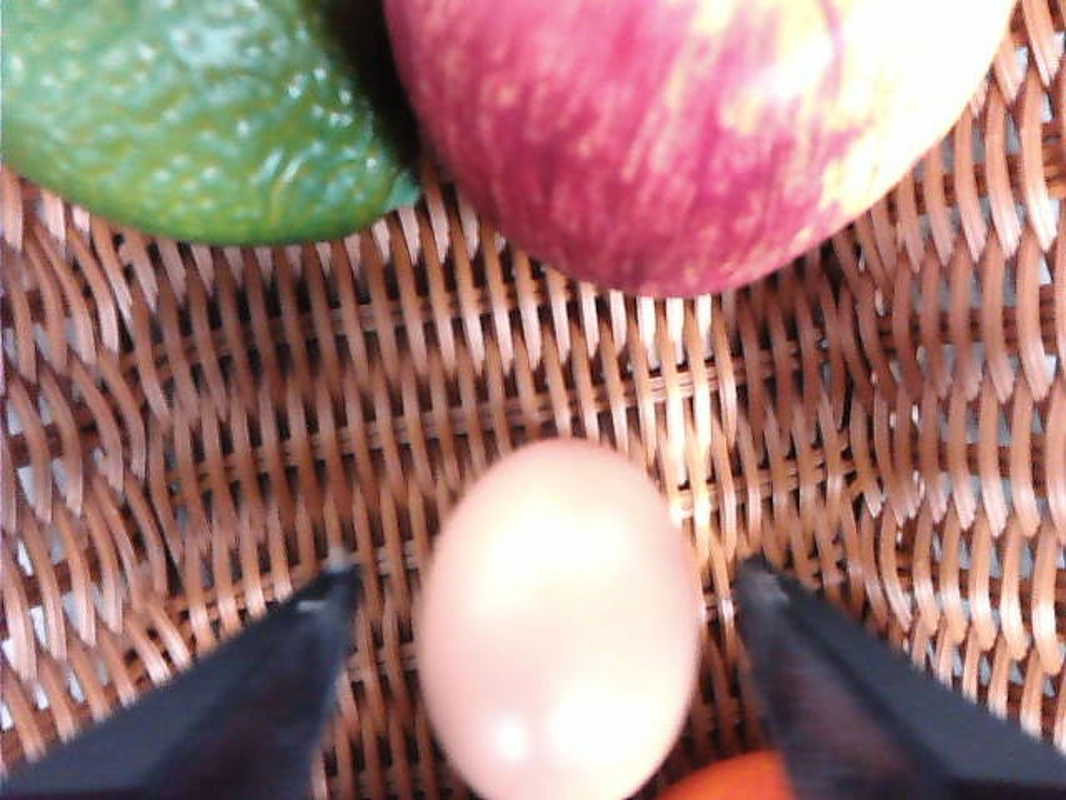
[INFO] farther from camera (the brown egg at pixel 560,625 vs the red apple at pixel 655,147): brown egg
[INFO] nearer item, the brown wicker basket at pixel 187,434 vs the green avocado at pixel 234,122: green avocado
